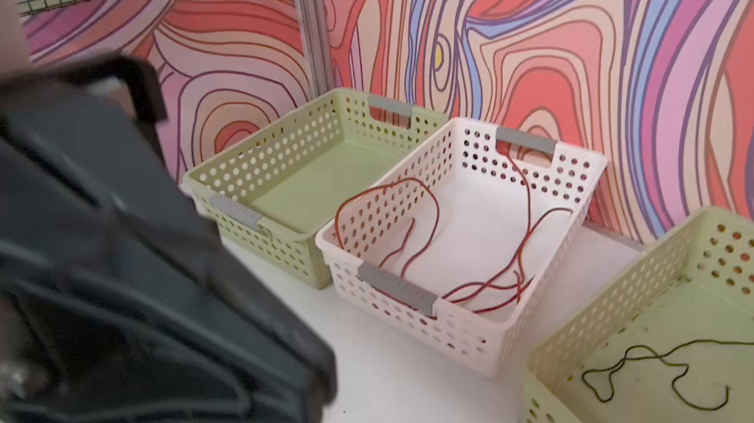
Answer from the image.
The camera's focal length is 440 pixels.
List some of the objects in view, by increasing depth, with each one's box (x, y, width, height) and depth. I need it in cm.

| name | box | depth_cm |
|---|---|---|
| white plastic basket | [316, 118, 291, 259] | 57.7 |
| light green plastic basket | [182, 88, 265, 200] | 63.9 |

